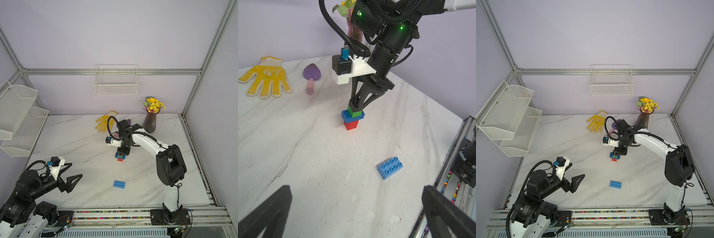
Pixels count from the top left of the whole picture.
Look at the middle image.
Distance from the fingertips to the white bracket at <360, 69>: 9 inches.
